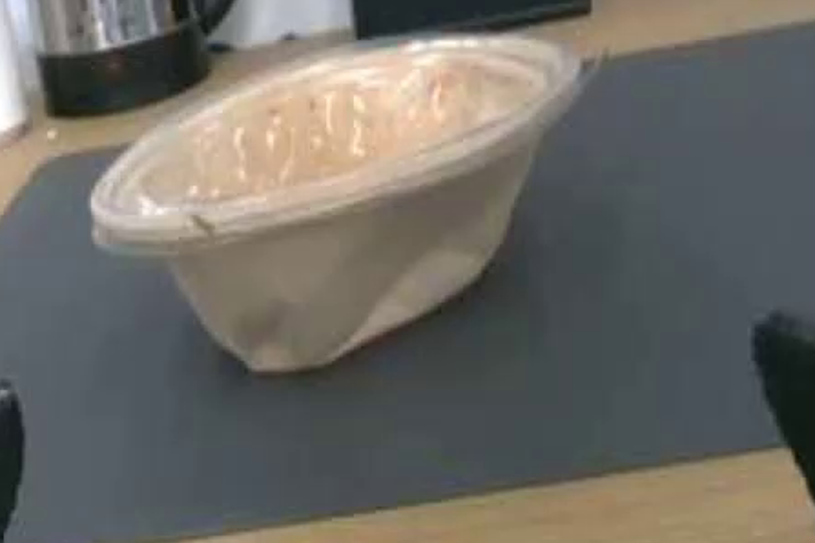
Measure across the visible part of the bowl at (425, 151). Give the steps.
True size ≈ 16.9 cm
Edge pixels: (175, 277), (578, 75)
Size in pixels = √((578 − 175)² + (277 − 75)²) = 451 px
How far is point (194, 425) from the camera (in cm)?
33.9
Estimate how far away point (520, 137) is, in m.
0.322
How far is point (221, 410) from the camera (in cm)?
34.3
